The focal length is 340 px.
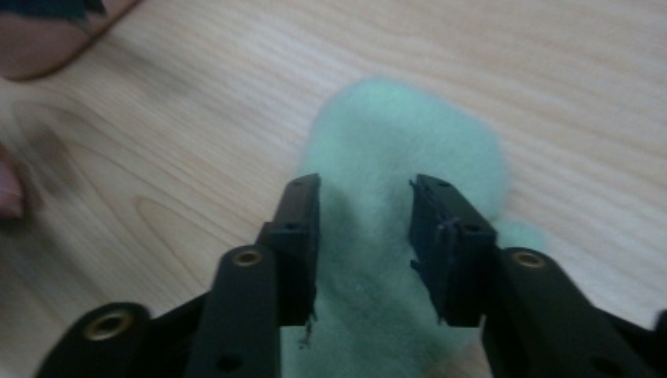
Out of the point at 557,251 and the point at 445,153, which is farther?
the point at 557,251

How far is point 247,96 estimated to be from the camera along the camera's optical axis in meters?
0.152

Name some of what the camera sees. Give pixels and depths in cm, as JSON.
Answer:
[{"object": "fluffy pale-green mitten", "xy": [401, 125], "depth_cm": 9.8}]

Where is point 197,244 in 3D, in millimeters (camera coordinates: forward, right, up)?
(127, -51, -21)

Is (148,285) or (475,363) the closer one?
(475,363)

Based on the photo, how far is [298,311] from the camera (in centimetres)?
7.5

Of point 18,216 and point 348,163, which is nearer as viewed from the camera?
point 348,163

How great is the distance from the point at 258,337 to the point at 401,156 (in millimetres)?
65

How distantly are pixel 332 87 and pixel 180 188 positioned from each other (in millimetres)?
77

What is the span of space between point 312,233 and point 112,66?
153 mm

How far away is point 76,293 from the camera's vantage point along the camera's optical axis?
12.4cm

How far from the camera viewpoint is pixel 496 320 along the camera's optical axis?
65 millimetres

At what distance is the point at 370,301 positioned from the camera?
0.093m

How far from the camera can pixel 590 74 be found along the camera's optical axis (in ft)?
0.468

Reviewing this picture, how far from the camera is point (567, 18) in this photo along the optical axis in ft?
0.511

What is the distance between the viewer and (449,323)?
76 mm

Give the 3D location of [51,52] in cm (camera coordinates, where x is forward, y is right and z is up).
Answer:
(15.9, -13.2, 6.4)

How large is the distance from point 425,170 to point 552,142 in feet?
0.231
